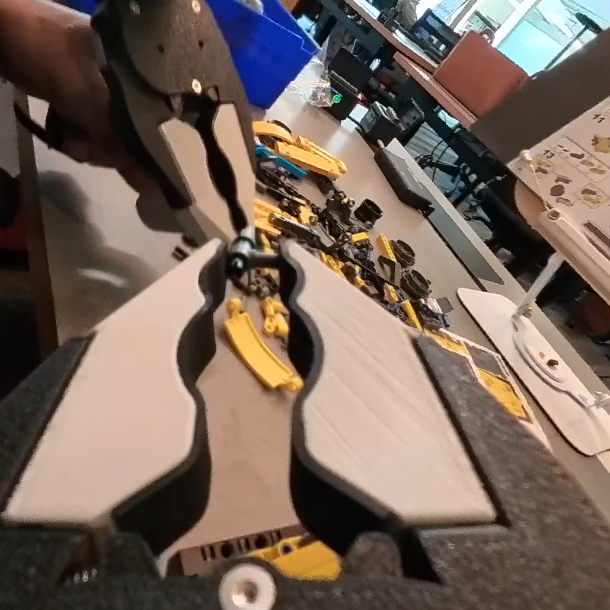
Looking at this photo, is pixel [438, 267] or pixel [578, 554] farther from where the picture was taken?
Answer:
pixel [438, 267]
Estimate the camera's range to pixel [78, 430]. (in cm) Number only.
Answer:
7.3
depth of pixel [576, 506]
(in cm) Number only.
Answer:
7.0
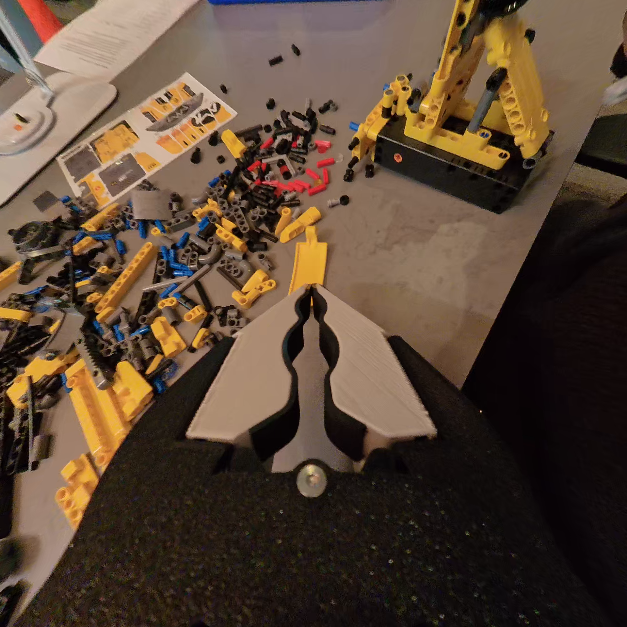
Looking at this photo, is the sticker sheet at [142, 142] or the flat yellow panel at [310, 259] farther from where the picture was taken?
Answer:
sticker sheet
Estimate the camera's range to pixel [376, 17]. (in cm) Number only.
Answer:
30.6
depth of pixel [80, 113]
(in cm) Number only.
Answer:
33.6
